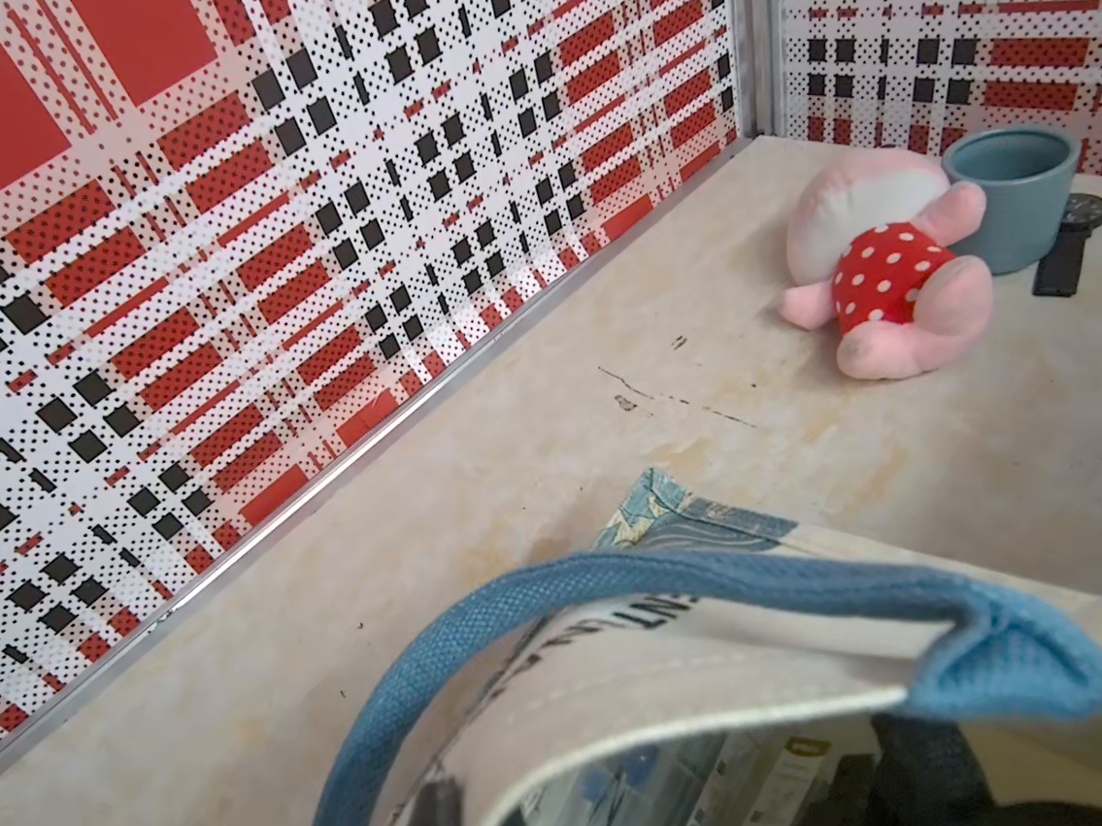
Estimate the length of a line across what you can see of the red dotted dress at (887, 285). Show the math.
Actual span ≈ 5.5 cm
Edges: (843, 257), (914, 303)
Span in pixels = √((914 - 843)² + (303 - 257)²) = 85 px
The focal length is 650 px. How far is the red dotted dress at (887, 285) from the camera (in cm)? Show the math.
Distance = focal length · actual span / span in pixels = 650 · 5.5 / 85 = 42.1 cm
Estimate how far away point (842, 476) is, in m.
0.42
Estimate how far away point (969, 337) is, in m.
0.42
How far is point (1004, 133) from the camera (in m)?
0.48
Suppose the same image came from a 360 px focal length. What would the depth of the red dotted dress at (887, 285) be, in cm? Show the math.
Distance = focal length · actual span / span in pixels = 360 · 5.5 / 85 = 23.3 cm
